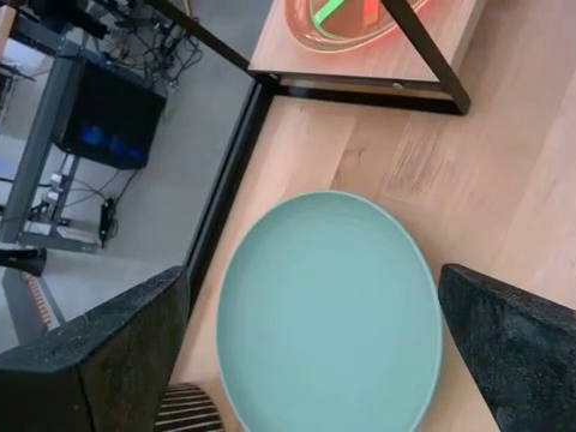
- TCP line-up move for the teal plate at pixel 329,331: right 27 mm / down 127 mm
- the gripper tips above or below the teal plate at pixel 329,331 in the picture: above
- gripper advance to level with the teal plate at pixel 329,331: 155 mm
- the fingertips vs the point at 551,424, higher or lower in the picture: higher
